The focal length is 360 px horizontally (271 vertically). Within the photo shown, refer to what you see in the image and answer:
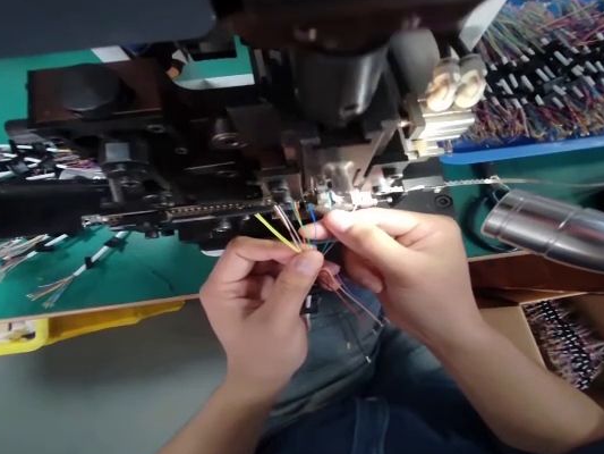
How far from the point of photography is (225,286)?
0.234 m

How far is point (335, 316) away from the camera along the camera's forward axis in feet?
1.262

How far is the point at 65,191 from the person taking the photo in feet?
0.712

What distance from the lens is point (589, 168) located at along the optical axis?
13.73 inches

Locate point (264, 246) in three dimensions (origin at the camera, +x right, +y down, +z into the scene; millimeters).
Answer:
(-23, 16, 223)

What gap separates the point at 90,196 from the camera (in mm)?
220

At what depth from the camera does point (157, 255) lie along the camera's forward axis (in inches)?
13.49

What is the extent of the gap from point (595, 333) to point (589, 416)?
858 millimetres

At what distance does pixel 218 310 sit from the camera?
23.6 cm

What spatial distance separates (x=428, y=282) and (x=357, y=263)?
44 millimetres

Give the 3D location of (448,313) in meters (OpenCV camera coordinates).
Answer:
(0.088, 0.069, 0.212)

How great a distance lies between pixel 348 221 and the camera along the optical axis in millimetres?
208

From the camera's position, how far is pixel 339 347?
38.6 cm

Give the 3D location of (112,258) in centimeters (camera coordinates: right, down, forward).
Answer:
(-17.9, 4.0, 34.4)
